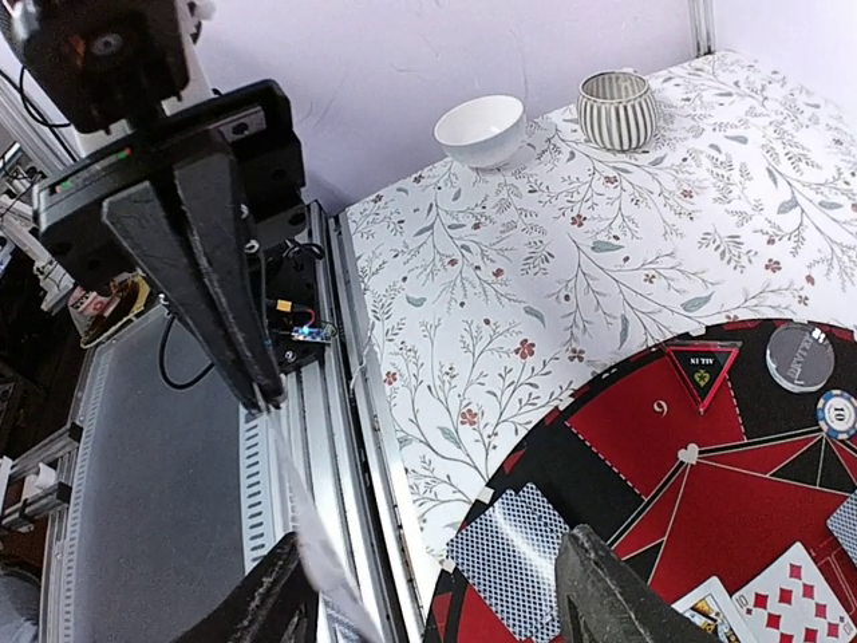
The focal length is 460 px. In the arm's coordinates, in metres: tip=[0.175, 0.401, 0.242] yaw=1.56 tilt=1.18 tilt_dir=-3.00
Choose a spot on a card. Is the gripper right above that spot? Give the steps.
Card: pixel (781, 603)
Where the gripper would land: (559, 604)
Error right in the picture ≈ 0.146 m
Error up in the picture ≈ -0.037 m
Picture right, in the arm's axes = (cos(yaw), sin(yaw)) = (cos(1.56), sin(1.56)) = (0.011, 1.000)
Picture up, in the arm's axes = (-sin(yaw), cos(yaw)) = (-1.000, 0.011)
Move = error right × picture right + error up × picture up = 0.146 × (0.011, 1.000) + (-0.037) × (-1.000, 0.011) = (0.039, 0.146) m
New position = tip + move = (0.175, 0.401) + (0.039, 0.146) = (0.214, 0.547) m
Length of the move = √(0.039² + 0.146²) = 0.151 m
Lined up (within 0.02 m)? 0.151 ≥ 0.02, so no
